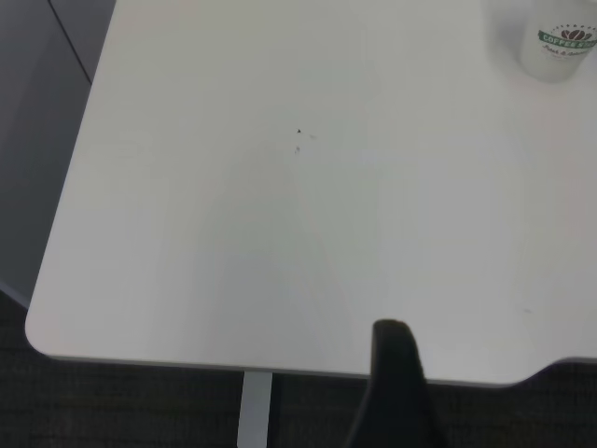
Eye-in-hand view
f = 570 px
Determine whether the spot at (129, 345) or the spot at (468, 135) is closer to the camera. The spot at (129, 345).
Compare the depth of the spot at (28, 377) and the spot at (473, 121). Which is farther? The spot at (28, 377).
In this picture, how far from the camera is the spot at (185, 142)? Approximately 0.565 meters.
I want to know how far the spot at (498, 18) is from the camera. Approximately 0.631 meters.
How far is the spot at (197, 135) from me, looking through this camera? Approximately 0.568 meters.
